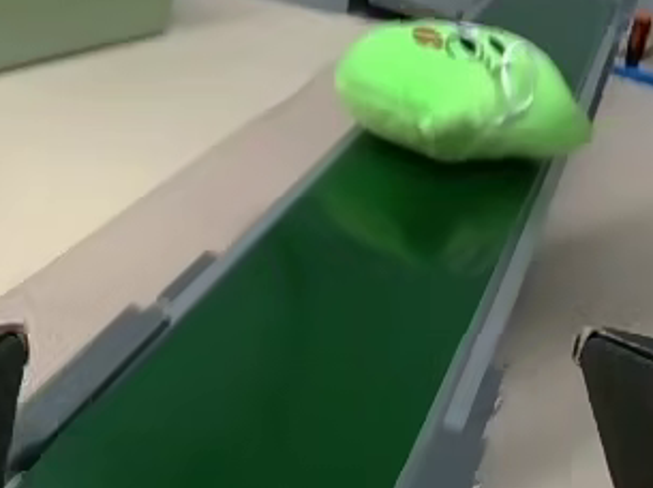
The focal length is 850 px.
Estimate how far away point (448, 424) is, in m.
0.22
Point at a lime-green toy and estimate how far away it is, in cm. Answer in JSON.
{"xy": [463, 90], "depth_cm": 31.7}
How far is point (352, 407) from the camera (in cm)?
22.8
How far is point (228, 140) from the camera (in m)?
0.53
